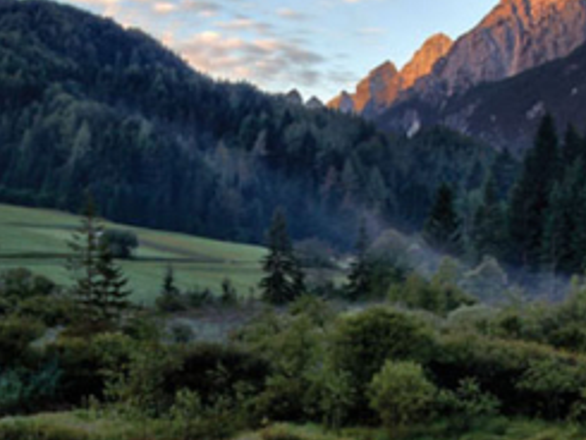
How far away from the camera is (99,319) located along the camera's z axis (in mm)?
26701

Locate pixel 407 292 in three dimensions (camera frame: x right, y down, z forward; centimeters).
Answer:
(437, 282, 3694)

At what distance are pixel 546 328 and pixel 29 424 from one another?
44.2 ft

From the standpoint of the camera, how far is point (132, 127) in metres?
80.1

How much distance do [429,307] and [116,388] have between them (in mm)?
18277

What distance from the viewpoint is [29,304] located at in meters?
28.3

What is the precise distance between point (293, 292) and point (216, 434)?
2231cm

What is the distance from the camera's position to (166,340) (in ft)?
83.5

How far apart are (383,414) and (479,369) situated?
10.3 ft

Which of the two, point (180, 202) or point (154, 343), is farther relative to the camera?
point (180, 202)

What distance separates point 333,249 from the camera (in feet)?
237

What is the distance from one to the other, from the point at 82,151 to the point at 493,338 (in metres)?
53.7

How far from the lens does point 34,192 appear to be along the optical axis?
229 feet

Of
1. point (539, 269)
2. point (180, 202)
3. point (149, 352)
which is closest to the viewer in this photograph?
point (149, 352)

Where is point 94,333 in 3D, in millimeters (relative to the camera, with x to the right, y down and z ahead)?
(-4833, 2783, 23471)

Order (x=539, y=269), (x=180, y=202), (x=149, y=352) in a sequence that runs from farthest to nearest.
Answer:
(x=180, y=202), (x=539, y=269), (x=149, y=352)

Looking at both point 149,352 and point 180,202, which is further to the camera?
point 180,202

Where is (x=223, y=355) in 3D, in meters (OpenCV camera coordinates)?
(-1.53, 2.99, 21.18)

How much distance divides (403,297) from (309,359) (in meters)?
15.9

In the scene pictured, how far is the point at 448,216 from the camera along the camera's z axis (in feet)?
182

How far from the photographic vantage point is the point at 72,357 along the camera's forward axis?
21996 millimetres

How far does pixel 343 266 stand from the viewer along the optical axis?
200 feet

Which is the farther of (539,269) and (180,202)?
(180,202)
